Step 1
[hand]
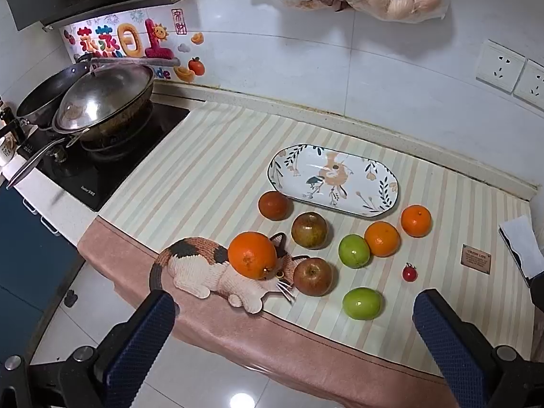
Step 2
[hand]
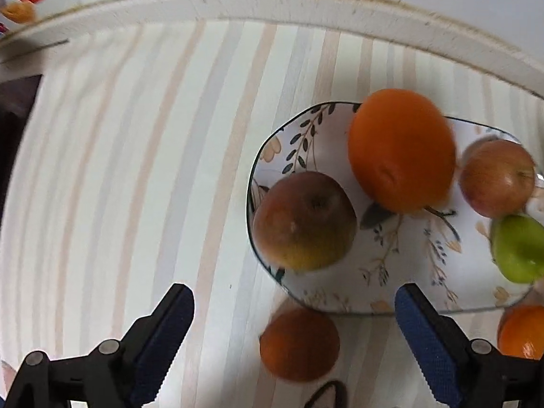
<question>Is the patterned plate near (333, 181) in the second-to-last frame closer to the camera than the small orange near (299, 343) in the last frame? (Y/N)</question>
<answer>N.</answer>
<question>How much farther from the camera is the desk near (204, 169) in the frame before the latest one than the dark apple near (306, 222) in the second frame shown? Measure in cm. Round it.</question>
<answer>50</answer>
